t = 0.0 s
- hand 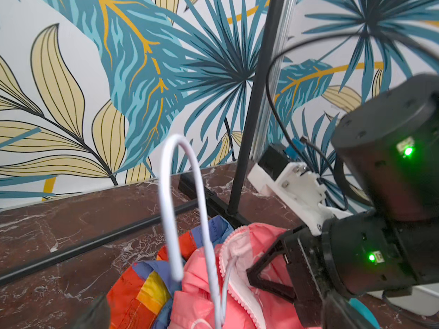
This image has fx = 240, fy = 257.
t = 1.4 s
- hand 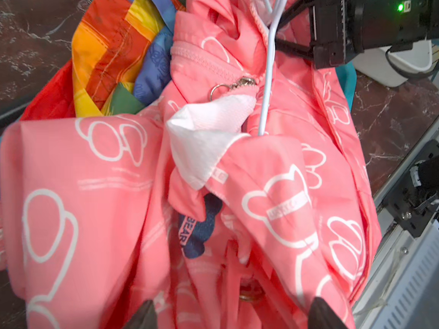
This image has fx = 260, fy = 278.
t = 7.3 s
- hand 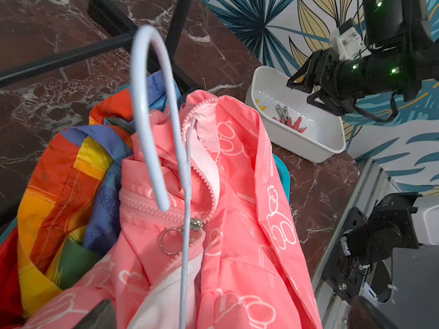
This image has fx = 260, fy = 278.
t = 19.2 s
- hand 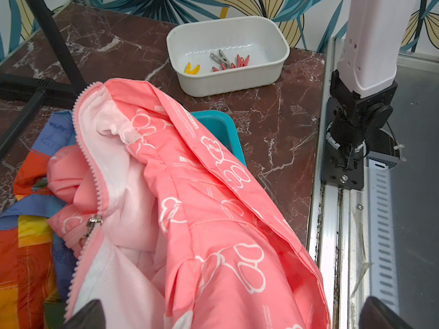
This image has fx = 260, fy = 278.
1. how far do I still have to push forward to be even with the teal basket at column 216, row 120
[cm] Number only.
30.5
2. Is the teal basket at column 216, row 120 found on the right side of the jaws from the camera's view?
No.
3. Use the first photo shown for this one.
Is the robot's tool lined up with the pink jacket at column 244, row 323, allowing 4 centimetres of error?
No.
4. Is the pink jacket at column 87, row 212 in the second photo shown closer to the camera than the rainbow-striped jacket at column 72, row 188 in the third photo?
Yes.
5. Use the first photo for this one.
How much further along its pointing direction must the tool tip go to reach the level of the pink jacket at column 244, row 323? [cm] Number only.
5.4
